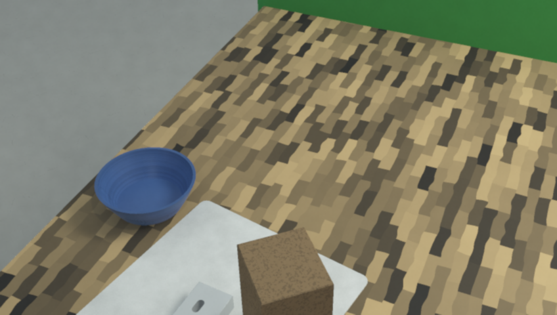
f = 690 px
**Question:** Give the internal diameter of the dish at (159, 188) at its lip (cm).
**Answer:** 10.9 centimeters.

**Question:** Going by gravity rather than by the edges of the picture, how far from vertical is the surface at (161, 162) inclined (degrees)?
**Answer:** 27°.

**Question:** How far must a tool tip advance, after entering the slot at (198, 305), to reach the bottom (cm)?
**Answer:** 1.1 centimeters.

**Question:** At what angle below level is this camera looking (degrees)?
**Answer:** 40°.

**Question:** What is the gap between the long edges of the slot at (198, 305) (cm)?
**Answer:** 0.8 centimeters.

